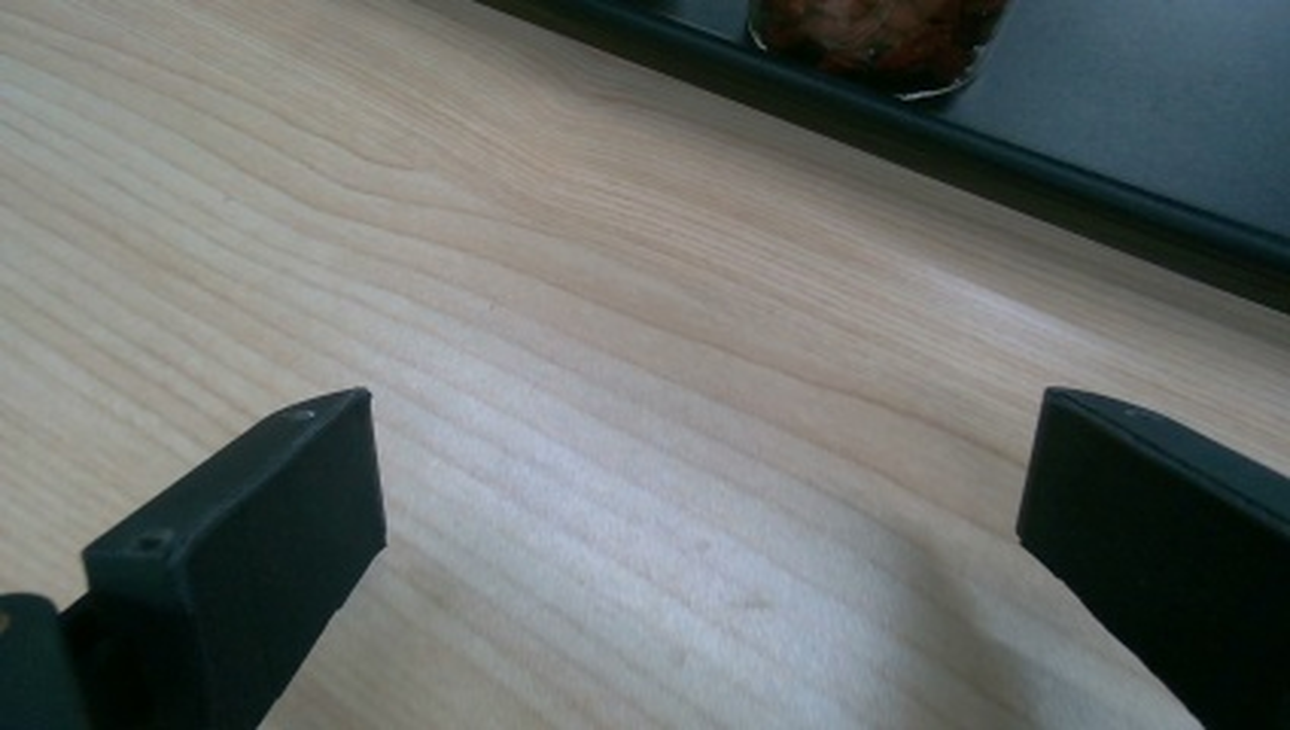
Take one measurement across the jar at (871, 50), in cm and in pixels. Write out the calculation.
Actual span ≈ 5.0 cm
Endpoints: (768, 50), (981, 50)
Span in the image = 981 − 768 = 213 px
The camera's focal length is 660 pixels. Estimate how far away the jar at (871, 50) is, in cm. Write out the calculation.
Depth = focal length × actual span / span in the image = 660 × 5.0 / 213 = 15.5 cm
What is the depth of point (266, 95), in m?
0.17
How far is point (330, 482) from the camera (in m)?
0.08
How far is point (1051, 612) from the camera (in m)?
0.10
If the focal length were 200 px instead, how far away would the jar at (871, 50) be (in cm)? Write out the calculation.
Depth = focal length × actual span / span in the image = 200 × 5.0 / 213 = 4.7 cm
